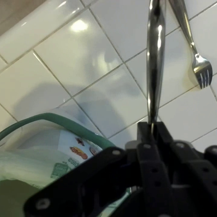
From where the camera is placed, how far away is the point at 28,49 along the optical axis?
36.5 cm

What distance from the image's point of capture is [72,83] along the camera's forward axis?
0.395 metres

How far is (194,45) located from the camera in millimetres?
374

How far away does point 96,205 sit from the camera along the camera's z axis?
10.8 centimetres

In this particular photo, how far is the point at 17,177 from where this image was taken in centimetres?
20.4

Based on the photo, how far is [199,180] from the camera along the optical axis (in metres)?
0.090

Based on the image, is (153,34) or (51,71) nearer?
(153,34)

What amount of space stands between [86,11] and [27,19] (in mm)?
93

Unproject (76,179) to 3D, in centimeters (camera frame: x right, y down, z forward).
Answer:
(-1.4, 3.2, 9.8)

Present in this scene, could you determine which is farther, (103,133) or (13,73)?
(103,133)

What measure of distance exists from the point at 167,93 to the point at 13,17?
1150 millimetres

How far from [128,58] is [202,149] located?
10.38 inches

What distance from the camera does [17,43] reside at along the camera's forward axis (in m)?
0.360

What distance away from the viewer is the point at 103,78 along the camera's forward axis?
0.395 metres

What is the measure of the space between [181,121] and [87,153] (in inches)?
8.57

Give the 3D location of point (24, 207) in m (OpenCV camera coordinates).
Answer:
(-0.031, 0.037, 0.082)

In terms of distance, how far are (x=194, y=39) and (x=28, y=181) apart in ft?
1.097

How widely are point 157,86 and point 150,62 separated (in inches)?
0.70

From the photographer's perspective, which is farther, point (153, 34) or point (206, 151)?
point (153, 34)

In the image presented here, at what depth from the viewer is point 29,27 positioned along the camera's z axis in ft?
1.152

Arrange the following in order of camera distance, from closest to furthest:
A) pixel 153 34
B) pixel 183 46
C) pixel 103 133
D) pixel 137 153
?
pixel 137 153, pixel 153 34, pixel 183 46, pixel 103 133

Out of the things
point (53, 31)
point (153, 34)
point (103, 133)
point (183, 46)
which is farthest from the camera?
point (103, 133)

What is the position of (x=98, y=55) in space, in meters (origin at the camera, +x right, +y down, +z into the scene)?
(-0.018, -0.091, 0.377)
